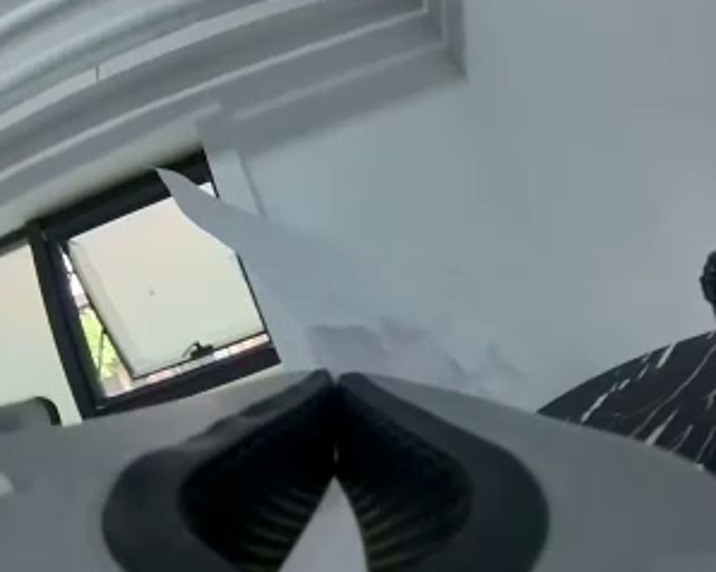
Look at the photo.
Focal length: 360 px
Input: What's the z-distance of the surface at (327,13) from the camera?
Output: 1.18m.
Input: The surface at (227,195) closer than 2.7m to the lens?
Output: Yes.
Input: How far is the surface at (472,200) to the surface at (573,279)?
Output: 0.49m.
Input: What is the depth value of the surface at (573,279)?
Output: 1.30m.
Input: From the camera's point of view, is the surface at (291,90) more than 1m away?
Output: Yes.
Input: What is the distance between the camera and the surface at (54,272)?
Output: 1.36m.
